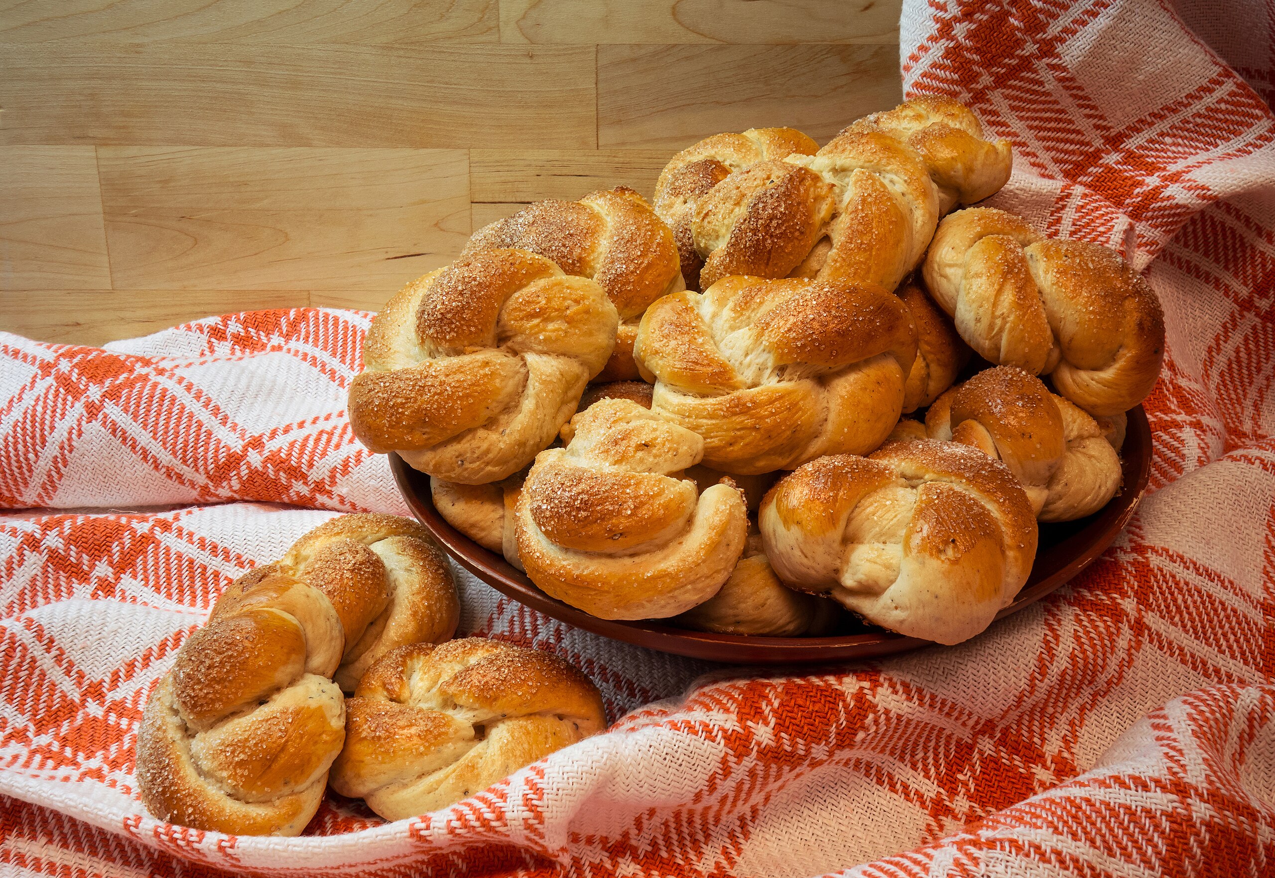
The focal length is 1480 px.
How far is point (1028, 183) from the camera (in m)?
0.733
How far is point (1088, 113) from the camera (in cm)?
74.9
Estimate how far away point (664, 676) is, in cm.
63.9
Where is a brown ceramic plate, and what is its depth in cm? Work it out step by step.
Position in the image: (788, 650)
Opposite edges: (467, 568), (1114, 538)
Size in pixels = sqrt((1114 - 467)^2 + (568 - 538)^2) = 648 px
Real size: about 25.0 cm
Distance from the camera = focal length * real size / size in pixels = 1480 * 25.0 / 648 = 57.1 cm
